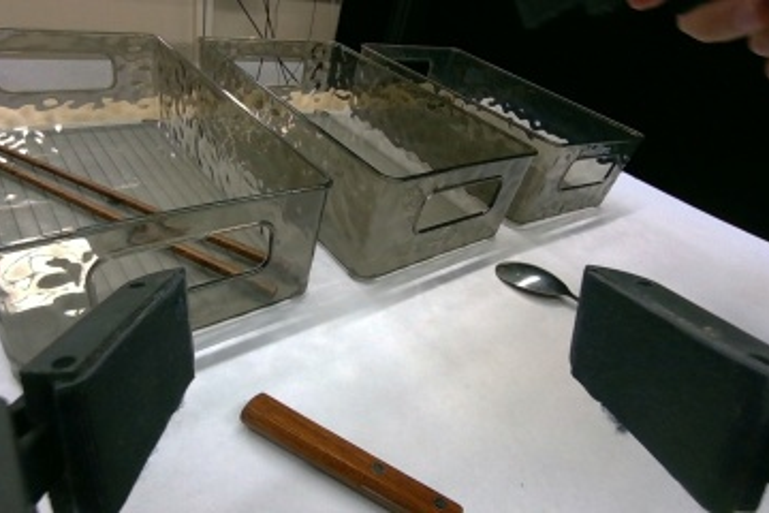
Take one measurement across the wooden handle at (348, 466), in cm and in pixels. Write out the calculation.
True size ≈ 1.5 cm
Edge pixels: (340, 481), (359, 448)
Apparent size = √((359 − 340)² + (481 − 448)²) = 38 px
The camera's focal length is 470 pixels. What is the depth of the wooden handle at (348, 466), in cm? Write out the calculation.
Depth = focal length × true size / apparent size = 470 × 1.5 / 38 = 18.6 cm
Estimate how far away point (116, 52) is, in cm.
37.5
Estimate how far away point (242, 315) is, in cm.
25.3
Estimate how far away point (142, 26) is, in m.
1.156
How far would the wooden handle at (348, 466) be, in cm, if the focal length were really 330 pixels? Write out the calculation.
Depth = focal length × true size / apparent size = 330 × 1.5 / 38 = 13.0 cm
